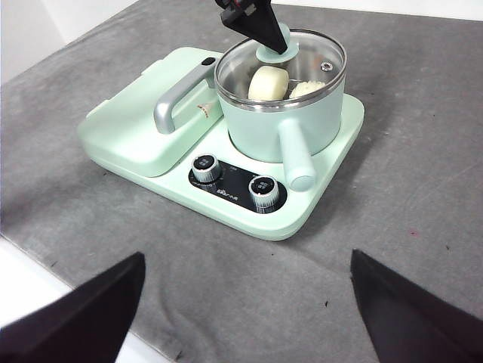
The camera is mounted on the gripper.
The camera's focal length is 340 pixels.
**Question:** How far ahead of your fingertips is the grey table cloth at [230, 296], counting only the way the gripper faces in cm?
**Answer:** 20.2 cm

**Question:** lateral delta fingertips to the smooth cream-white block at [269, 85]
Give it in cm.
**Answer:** Right by 2.7 cm

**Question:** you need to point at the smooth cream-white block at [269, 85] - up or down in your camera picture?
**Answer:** Up

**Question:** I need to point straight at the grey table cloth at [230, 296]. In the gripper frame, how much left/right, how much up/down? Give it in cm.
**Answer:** Left by 1.9 cm, down by 18.5 cm

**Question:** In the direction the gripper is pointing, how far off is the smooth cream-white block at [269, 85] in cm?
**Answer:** 33.3 cm

